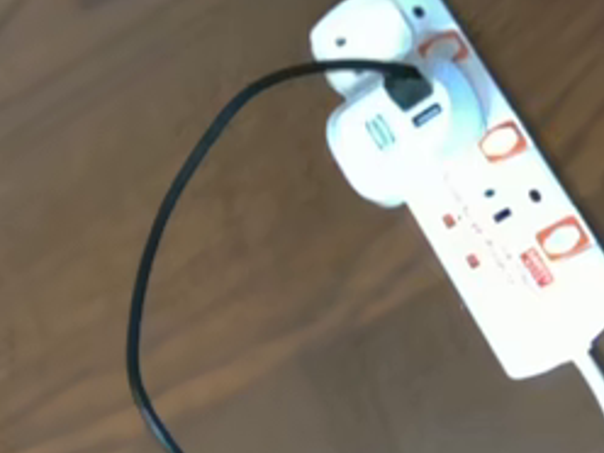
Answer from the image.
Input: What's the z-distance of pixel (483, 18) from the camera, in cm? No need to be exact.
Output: 41 centimetres
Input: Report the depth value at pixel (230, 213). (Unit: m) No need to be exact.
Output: 0.44 metres
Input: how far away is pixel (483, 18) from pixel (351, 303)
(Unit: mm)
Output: 159 millimetres
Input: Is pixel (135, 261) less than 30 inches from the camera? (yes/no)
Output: yes
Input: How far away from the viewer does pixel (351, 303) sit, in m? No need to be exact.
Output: 0.41 metres
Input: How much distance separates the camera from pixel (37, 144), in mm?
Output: 485 millimetres
